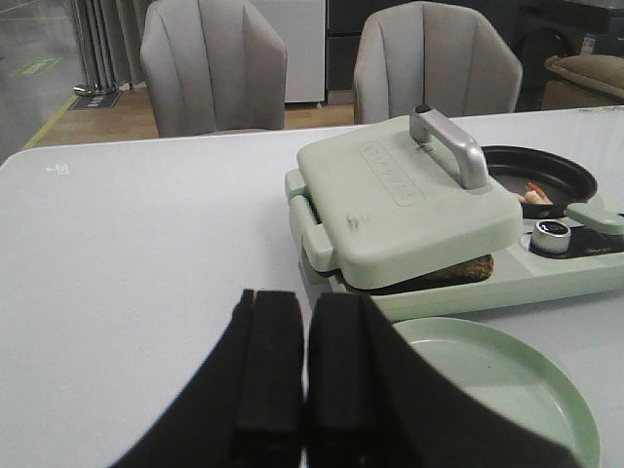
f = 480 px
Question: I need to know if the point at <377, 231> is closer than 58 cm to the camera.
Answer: Yes.

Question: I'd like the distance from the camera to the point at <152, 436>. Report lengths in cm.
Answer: 6.5

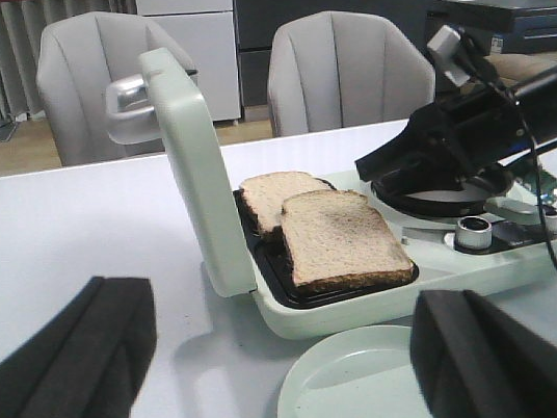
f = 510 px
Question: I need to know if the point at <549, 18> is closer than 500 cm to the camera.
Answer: Yes.

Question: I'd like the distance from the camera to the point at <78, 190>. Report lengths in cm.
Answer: 79.7

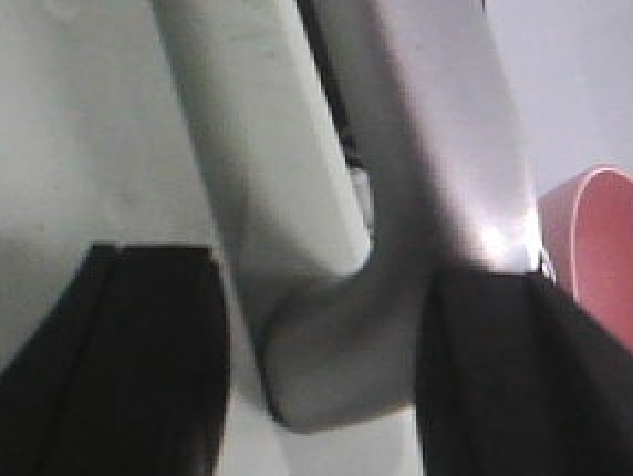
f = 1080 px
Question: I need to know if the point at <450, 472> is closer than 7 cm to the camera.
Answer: No.

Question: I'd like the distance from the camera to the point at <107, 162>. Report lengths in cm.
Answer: 13.1

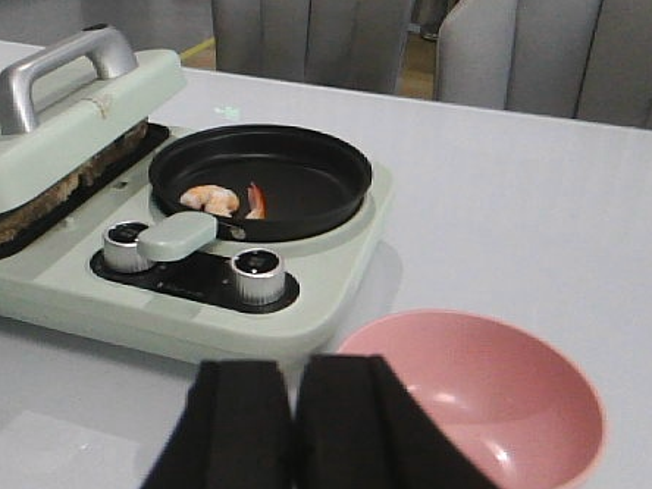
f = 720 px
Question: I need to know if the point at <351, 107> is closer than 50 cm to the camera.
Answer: No.

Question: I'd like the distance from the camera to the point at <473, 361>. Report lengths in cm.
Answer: 41.6

